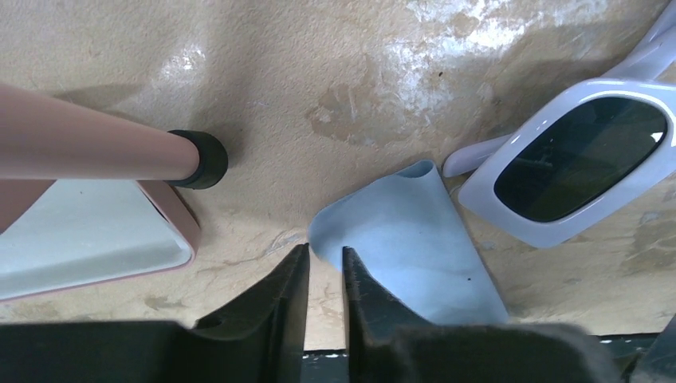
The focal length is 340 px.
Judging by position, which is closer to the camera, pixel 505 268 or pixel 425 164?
pixel 425 164

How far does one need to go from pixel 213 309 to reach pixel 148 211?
83 mm

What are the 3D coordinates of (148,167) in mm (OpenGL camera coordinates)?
(-45, 6, -79)

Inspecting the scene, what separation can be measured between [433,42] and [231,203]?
0.10 metres

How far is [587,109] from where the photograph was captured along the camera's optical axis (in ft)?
0.32

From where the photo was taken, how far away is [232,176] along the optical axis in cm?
13.8

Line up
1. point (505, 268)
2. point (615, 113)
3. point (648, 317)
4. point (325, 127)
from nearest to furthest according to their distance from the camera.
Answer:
point (615, 113)
point (325, 127)
point (505, 268)
point (648, 317)

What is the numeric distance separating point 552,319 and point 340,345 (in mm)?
143

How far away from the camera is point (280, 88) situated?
11.4 cm

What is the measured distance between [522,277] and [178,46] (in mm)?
197

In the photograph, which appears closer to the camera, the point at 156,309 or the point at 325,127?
the point at 325,127

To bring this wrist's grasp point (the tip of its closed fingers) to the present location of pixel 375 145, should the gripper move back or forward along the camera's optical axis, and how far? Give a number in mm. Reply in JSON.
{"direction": "back", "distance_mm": 18}

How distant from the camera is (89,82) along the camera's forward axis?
11.0cm

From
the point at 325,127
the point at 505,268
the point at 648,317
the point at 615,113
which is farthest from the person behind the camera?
the point at 648,317

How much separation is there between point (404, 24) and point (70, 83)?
109 mm

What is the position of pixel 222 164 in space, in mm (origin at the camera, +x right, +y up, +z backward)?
(-42, 10, -119)

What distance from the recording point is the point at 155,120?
12.0cm

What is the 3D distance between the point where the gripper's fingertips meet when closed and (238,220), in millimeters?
42

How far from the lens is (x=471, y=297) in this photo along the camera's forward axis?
0.623 feet

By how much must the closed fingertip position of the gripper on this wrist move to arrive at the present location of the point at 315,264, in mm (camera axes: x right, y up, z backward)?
(-7, -12, -30)

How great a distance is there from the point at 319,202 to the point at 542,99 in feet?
0.31

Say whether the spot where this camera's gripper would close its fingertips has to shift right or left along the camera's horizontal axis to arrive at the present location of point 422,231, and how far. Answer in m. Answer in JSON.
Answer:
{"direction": "right", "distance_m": 0.043}

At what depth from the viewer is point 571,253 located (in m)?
0.18

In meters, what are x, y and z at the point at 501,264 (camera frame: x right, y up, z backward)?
(0.084, -0.037, -0.183)

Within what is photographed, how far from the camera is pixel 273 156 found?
5.21 inches

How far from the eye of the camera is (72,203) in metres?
0.14

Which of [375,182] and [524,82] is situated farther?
[375,182]
